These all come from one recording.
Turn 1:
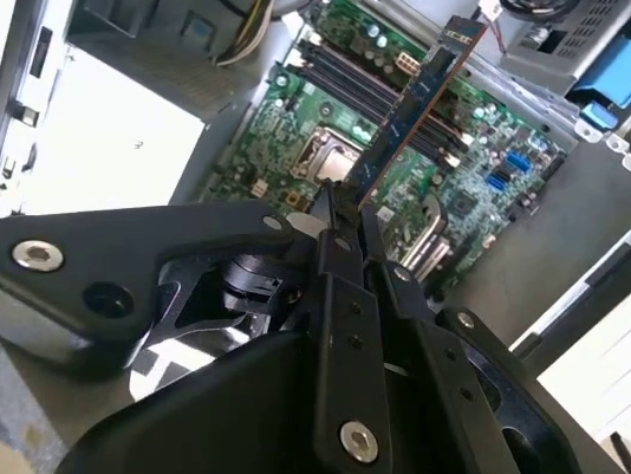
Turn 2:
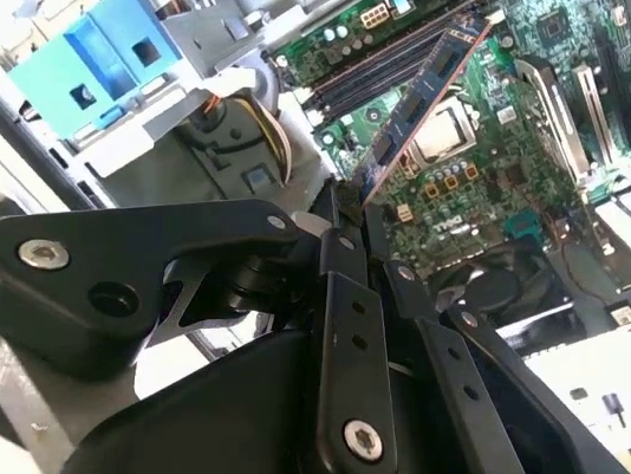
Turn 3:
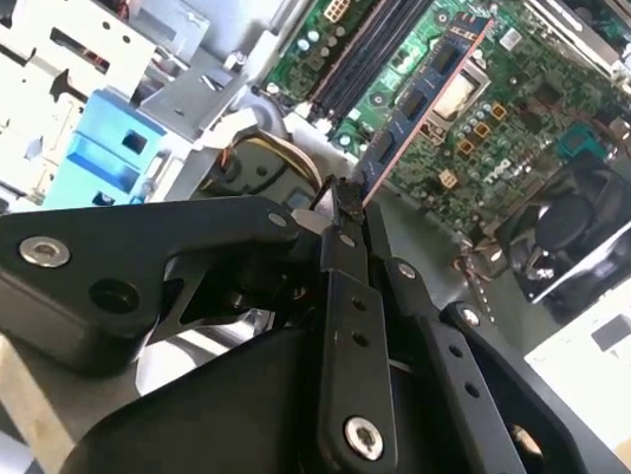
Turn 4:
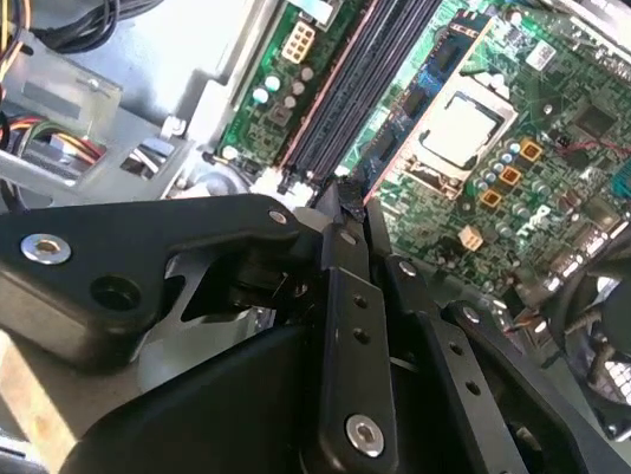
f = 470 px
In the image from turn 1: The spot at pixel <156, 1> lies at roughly 0.370 metres from the camera.
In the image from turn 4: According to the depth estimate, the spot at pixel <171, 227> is 0.090 metres from the camera.
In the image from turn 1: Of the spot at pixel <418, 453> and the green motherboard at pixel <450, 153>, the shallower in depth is the spot at pixel <418, 453>.
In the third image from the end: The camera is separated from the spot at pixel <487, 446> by 0.069 metres.
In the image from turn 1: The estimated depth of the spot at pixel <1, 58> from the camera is 0.240 metres.
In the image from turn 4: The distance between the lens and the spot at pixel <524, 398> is 0.094 metres.
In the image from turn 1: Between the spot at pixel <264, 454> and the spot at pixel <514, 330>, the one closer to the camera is the spot at pixel <264, 454>.
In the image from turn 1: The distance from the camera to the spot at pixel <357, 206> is 0.152 metres.
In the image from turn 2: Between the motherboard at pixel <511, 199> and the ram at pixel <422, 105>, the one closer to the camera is the ram.
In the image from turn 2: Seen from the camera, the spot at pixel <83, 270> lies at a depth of 0.072 metres.
